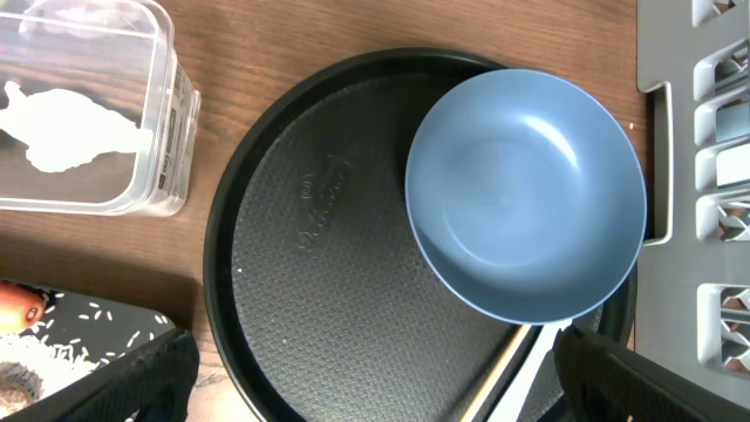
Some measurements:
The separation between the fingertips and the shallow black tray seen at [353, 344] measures 8.9 inches.
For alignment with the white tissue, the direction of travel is left.
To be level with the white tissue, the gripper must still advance 7.9 inches.
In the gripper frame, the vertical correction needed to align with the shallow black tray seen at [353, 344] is 6.3 inches down.
